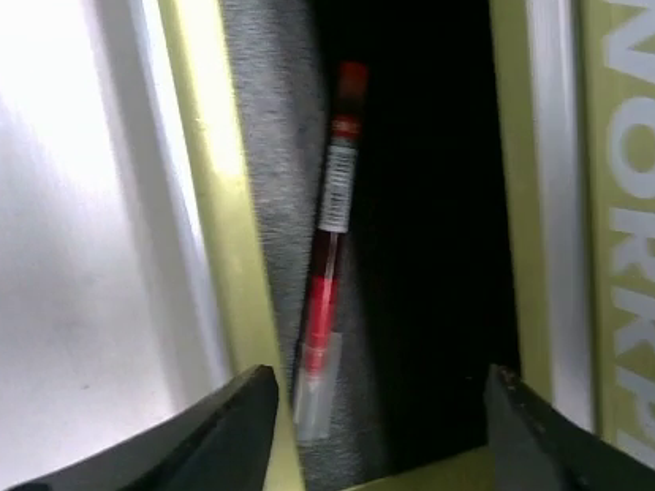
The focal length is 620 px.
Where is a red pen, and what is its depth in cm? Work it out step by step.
Pixel: (314, 392)
Opposite edges: (308, 438), (352, 62)
Size in the image = sqrt((352 - 308)^2 + (438 - 62)^2) = 379 px
Actual size ≈ 14.4 cm
Depth = focal length * actual size / size in the image = 620 * 14.4 / 379 = 23.6 cm
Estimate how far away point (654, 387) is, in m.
0.122
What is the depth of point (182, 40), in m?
0.146
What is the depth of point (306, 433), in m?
0.250
